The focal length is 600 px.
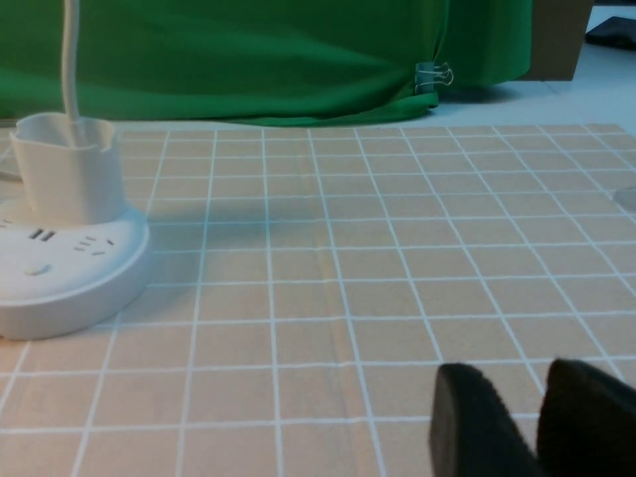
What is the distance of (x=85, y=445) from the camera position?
290 mm

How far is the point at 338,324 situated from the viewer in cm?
37.3

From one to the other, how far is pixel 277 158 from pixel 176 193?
0.355 ft

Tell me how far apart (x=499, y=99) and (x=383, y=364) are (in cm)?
46.3

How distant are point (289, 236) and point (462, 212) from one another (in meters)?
0.145

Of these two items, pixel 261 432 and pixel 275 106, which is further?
pixel 275 106

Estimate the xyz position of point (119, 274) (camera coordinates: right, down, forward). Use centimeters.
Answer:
(-12.2, 2.2, 36.4)

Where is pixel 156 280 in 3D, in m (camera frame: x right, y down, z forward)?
(-0.109, 0.028, 0.401)

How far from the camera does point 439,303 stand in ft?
1.295

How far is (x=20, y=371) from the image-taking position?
1.073 feet

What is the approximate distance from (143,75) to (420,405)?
1.493ft

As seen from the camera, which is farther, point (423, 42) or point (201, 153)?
point (423, 42)

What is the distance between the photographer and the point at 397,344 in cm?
36.0

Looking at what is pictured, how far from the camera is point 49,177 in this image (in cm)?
38.4

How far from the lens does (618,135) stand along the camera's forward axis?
0.630m

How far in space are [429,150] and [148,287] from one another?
317 millimetres

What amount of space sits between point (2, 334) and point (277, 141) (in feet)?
1.078

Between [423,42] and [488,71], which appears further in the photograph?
[488,71]

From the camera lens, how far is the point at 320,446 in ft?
0.970

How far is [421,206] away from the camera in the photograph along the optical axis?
49.9 cm

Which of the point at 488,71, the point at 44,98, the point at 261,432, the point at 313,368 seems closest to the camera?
the point at 261,432

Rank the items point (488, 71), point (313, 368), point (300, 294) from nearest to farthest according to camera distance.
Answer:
point (313, 368), point (300, 294), point (488, 71)

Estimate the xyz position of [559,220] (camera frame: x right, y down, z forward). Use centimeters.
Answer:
(19.1, -1.4, 48.7)
